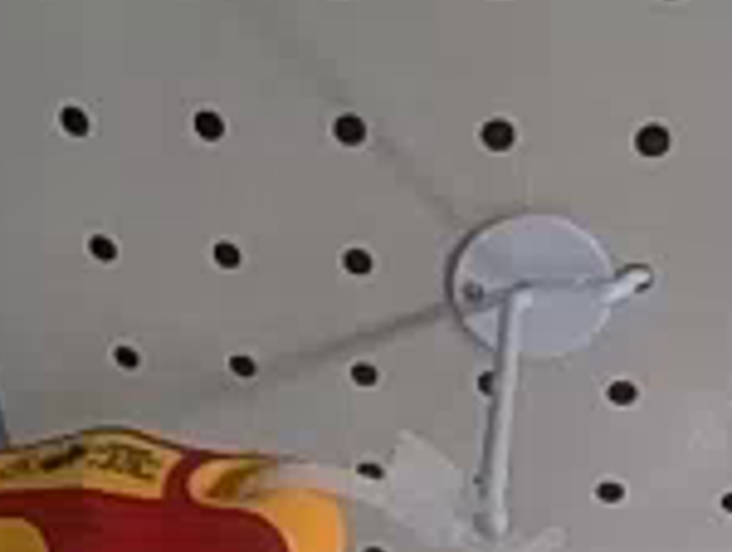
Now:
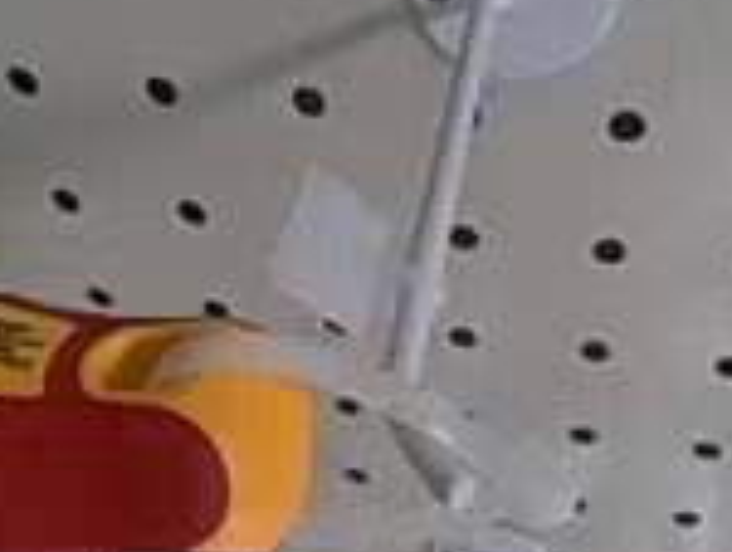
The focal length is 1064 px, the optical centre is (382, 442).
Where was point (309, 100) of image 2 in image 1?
[365, 373]
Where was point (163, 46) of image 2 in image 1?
[248, 332]
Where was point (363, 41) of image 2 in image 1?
[414, 330]
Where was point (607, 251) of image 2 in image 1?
[608, 491]
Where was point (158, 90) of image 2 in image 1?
[240, 365]
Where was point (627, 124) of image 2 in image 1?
[622, 390]
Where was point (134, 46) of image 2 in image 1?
[224, 332]
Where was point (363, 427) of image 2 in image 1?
out of view
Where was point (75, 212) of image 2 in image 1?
hidden
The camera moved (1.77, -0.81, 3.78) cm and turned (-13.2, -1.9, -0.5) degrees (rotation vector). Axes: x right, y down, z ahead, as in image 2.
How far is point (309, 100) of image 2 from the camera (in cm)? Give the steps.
In image 1: (365, 373)
Lens distortion: small
Corrected for the turn = (365, 373) rotated by (13.2, 1.9, 0.5) degrees = (402, 118)
Shift in x = 402 − 309 = 93 px
Pixels from centre = 402 − 382 = 20 px
Depth = (focal length × move right − pixels from centre × move ahead) / shift = (1064 × 1.77 − 20 × 3.78) / 93 = (1883.28 − 75.6) / 93 = 1807.68 / 93 = 19.4 cm
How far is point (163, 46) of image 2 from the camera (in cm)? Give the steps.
In image 1: (248, 332)
Lens distortion: small
Corrected for the turn = (248, 332) rotated by (13.2, 1.9, 0.5) degrees = (280, 73)
Shift in x = 280 − 163 = 117 px
Pixels from centre = 280 − 382 = -102 px
Depth = (focal length × move right − pixels from centre × move ahead) / shift = (1064 × 1.77 − (-102) × 3.78) / 117 = (1883.28 − (-385.56)) / 117 = 2268.84 / 117 = 19.4 cm
